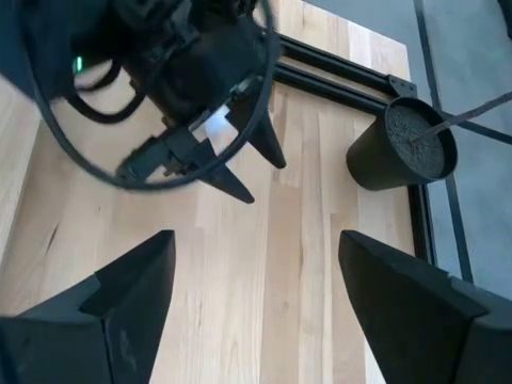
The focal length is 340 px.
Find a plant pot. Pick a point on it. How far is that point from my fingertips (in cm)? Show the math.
Where the fingertips would meet: pixel (257, 249), depth: about 10.9 cm
Plant pot: pixel (385, 166), depth: about 45.1 cm
Ahead = object depth - fingertip depth = 45.1 - 10.9 = 34.2 cm
Right of the fingertips: about 20.3 cm
Down from the fingertips: about -5.1 cm
Total distance = sqrt(ahead^2 + right^2 + down^2) = sqrt(34.2^2 + 20.3^2 + (-5.1)^2) = 40.1 cm
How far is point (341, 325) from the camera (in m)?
0.430
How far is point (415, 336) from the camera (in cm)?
6.9
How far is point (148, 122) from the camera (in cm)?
43.1
